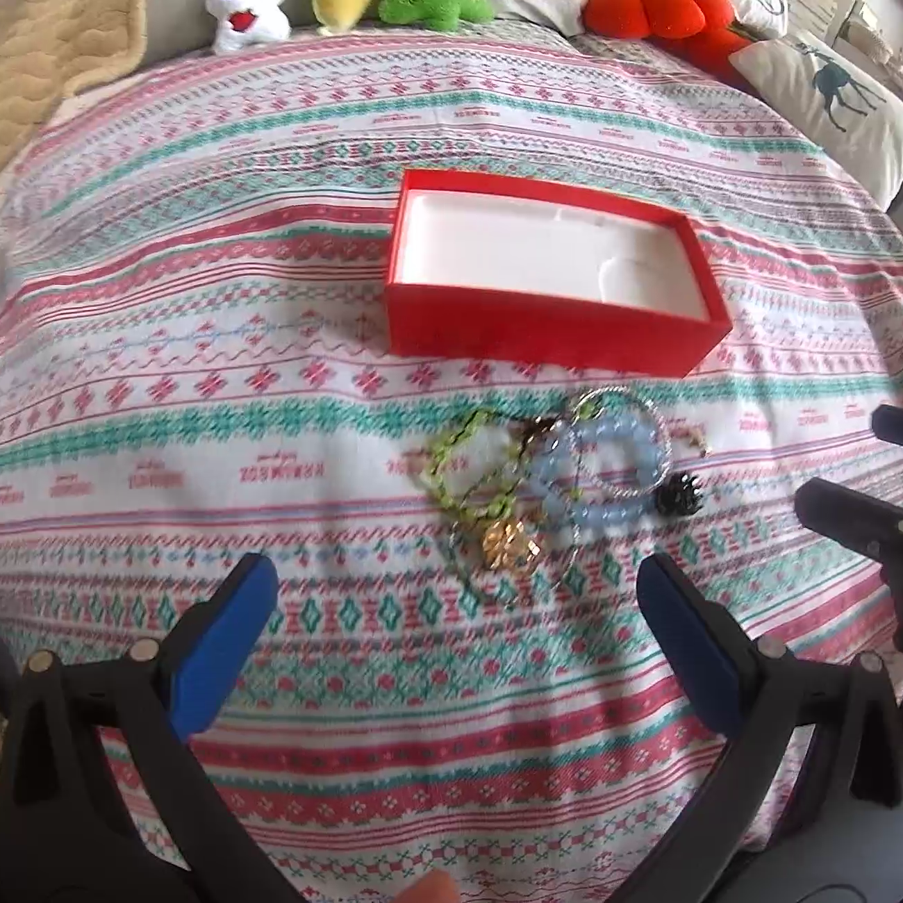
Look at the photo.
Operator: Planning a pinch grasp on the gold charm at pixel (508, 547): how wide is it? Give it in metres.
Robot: Approximately 0.028m
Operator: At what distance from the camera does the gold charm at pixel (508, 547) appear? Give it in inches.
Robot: Approximately 7.5in
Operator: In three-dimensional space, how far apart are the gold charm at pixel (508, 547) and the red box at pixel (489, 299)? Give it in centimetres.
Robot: Approximately 11.2cm
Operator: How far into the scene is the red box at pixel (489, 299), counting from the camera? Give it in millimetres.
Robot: Approximately 180mm
